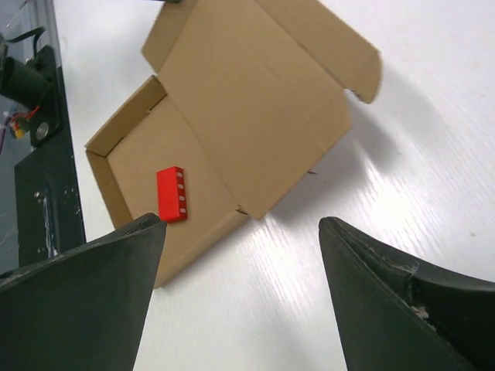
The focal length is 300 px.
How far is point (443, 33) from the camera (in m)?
0.264
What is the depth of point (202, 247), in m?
0.297
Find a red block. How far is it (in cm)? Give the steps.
Location: (172, 205)
Endpoints: (170, 168), (173, 222)
Size in pixels = √((173 − 170)² + (222 − 168)²) = 54 px
Real size ≈ 6.0 cm
Distance = focal length × real size ÷ size in pixels = 300 × 6.0 ÷ 54 = 33.3 cm
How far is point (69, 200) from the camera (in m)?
0.425
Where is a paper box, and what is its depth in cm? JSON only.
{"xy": [241, 108], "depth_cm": 26.3}
